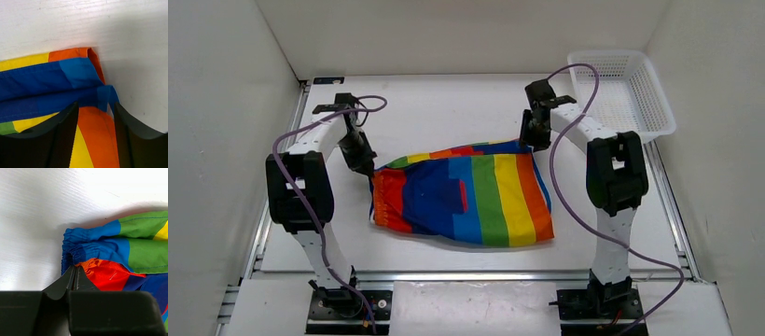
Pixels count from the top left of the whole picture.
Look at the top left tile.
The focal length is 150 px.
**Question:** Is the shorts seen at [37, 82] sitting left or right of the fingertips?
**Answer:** left

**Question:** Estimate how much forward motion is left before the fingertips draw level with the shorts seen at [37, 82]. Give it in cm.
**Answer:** approx. 2.0 centimeters

